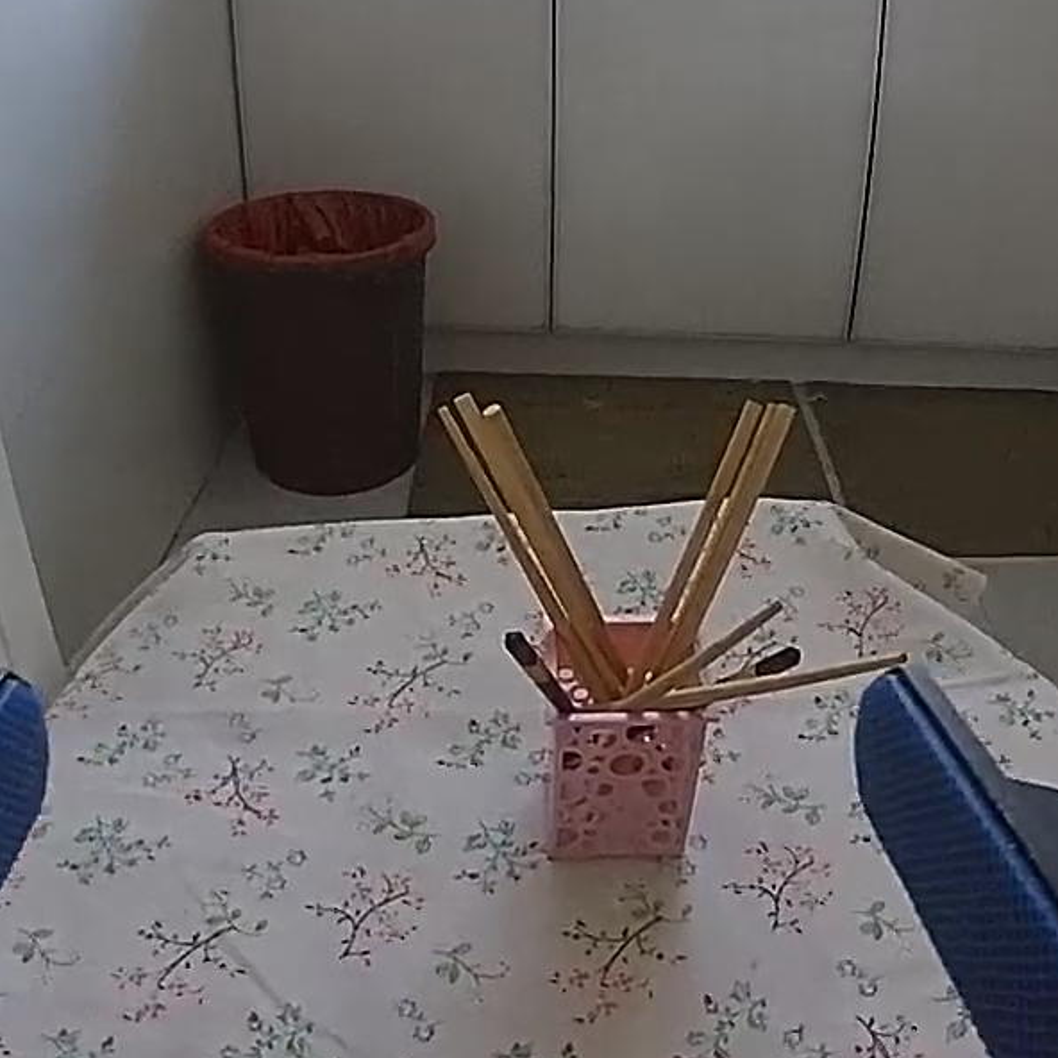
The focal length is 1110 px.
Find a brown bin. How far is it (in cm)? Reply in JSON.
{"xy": [322, 279], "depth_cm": 114.7}
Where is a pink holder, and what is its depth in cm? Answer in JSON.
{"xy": [619, 771], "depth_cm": 48.6}
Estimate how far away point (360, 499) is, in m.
1.288
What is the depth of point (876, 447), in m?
1.345
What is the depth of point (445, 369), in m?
1.522
